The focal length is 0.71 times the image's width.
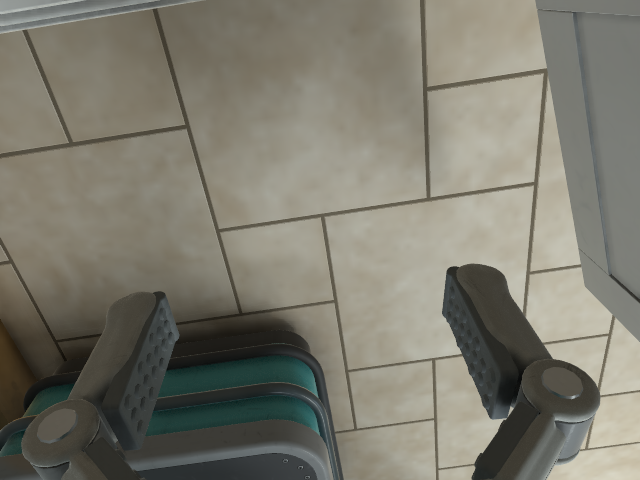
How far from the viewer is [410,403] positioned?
91.4cm

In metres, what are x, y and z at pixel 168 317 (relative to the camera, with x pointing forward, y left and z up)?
(0.115, 0.038, -0.020)

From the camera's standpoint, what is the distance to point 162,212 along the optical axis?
693 mm

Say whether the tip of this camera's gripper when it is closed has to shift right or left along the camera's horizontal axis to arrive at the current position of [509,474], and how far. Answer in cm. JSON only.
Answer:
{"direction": "right", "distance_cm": 3.2}

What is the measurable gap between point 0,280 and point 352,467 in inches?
30.44

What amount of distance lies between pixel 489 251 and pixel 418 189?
171 millimetres

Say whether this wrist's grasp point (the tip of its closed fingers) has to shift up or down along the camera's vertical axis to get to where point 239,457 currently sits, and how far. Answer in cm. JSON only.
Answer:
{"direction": "down", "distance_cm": 25.1}

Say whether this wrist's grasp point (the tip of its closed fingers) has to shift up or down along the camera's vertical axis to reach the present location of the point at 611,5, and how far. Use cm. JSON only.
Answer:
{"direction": "up", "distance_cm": 16.7}

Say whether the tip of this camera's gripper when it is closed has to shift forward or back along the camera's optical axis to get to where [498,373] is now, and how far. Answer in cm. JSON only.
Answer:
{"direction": "back", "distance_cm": 3.1}

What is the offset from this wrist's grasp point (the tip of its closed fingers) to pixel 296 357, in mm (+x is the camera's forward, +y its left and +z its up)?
(588, 33, -166)

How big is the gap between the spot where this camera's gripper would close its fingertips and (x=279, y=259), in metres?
0.63

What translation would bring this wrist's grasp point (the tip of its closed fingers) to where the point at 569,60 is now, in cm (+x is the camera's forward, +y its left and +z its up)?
(25.3, -20.6, 16.1)

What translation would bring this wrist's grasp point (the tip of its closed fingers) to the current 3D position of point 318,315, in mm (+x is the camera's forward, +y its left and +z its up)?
(680, 0, -116)

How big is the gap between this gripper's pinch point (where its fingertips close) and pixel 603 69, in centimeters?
33.5

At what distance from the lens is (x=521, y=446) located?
0.245 feet

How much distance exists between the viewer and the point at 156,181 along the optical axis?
66.9cm

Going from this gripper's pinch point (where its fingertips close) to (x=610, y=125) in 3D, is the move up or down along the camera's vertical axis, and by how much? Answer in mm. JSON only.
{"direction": "up", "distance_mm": 105}

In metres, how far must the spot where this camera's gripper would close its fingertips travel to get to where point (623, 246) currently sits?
0.40

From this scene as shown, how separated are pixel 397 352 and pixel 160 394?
0.42 metres

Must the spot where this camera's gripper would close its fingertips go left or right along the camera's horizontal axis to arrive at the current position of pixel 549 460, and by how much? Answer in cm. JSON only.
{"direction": "right", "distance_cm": 4.1}
